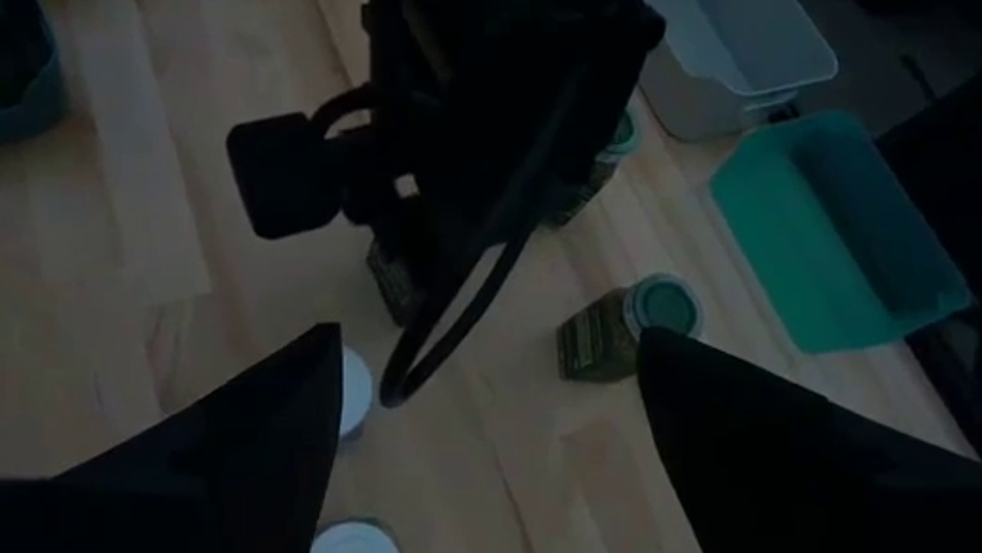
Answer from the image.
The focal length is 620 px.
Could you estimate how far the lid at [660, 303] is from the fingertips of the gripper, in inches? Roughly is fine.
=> 11 inches.
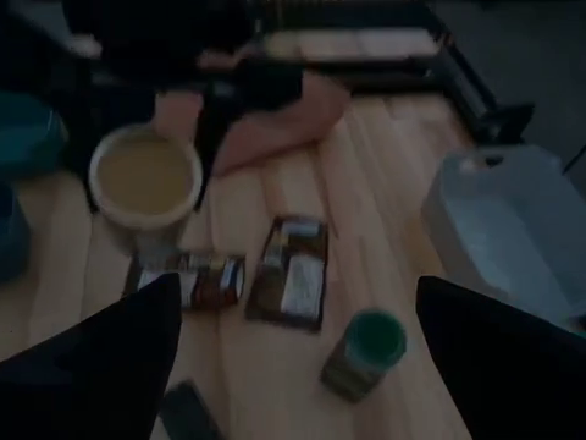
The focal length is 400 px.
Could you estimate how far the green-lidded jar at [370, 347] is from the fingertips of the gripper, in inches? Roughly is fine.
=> 8 inches.
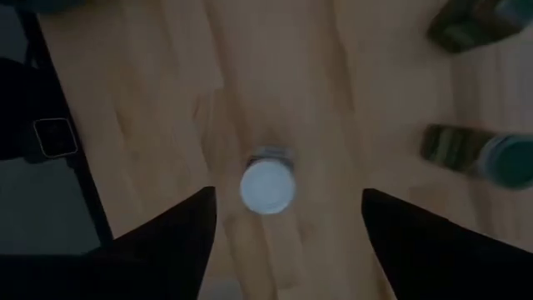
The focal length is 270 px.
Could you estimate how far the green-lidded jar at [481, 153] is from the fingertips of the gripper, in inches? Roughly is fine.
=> 8 inches.
